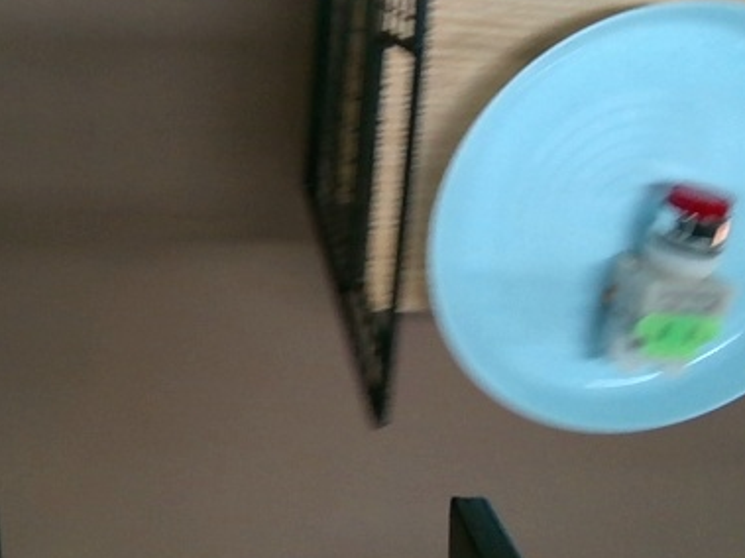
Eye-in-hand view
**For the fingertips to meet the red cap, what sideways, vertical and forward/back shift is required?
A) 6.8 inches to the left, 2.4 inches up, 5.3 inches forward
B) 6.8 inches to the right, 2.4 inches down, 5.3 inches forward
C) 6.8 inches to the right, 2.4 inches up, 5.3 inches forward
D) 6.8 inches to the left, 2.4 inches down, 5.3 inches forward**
C) 6.8 inches to the right, 2.4 inches up, 5.3 inches forward

